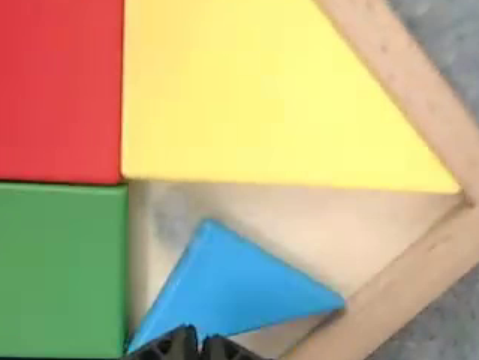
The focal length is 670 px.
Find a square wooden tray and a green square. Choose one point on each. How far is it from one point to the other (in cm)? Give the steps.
Square wooden tray: pixel (448, 234), depth ≈ 14.4 cm
Green square: pixel (32, 251), depth ≈ 13.5 cm
Gap in the image plane ≈ 8.6 cm
Depth gap = 14.4 − 13.5 = 0.9 cm
Straight-line distance = √(gap in the image plane² + depth gap²) = √(8.6² + 0.9²) = 8.6 cm
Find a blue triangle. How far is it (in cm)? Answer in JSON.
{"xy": [228, 288], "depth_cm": 14.3}
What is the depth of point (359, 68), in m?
0.134
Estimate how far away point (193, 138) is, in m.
0.134
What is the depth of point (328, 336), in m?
0.147
